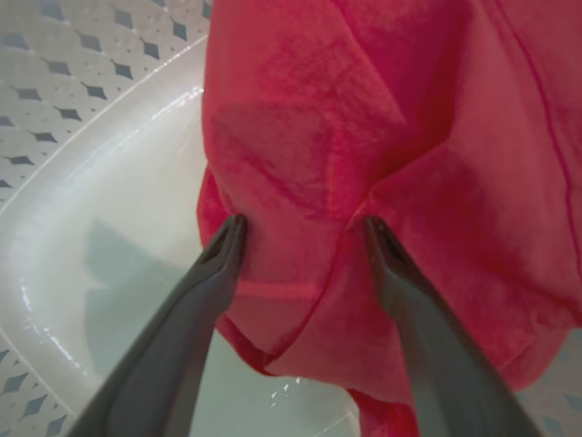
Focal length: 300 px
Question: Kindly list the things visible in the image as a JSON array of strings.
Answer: ["red fabric", "white perforated basket", "gripper fingers"]

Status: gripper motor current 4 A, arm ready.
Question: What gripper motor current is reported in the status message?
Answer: 4 A

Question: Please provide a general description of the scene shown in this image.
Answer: The image is a close view looking down into a pale, perforated basket with a smooth, solid base. A crumpled piece of red fabric lies inside it, and the two dark fingers of a gripper extend into view from the lower edge.

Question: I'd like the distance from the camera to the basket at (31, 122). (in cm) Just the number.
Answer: 8.7

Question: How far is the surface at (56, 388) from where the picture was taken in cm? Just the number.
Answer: 12.9

